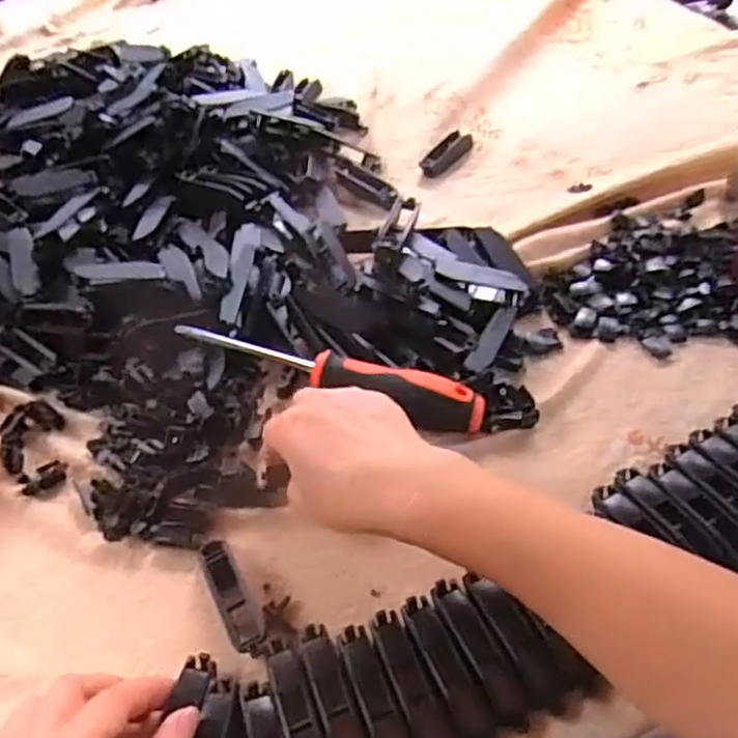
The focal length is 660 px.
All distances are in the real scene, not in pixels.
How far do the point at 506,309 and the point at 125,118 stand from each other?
0.38 m

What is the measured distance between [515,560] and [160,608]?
0.664ft

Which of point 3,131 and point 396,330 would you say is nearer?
point 396,330

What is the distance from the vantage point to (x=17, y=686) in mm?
340

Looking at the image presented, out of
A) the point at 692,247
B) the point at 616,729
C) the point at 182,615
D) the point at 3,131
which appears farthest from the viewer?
the point at 3,131

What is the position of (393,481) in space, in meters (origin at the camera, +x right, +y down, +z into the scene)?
(0.011, 0.051, 0.300)

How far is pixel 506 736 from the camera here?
1.018ft

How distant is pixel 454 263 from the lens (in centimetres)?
46.0

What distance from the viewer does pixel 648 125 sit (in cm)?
60.7

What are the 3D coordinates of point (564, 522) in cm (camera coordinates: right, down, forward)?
(8.0, 6.3, 26.9)

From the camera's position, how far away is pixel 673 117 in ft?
2.00

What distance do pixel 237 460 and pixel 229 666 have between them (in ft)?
0.38

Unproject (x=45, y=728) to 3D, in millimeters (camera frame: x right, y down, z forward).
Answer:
(-133, 148, 272)

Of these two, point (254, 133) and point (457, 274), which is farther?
point (254, 133)

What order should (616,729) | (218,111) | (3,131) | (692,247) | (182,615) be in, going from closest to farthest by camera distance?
(616,729)
(182,615)
(692,247)
(218,111)
(3,131)

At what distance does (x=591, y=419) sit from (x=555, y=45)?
1.580 feet

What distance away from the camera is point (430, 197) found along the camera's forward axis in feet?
1.86

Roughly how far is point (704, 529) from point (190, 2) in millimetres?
875

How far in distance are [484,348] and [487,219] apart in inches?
5.93

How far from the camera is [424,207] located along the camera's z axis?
55.8 centimetres

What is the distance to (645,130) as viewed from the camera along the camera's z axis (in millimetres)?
605

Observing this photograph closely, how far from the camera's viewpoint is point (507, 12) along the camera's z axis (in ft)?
3.32

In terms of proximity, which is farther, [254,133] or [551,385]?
[254,133]
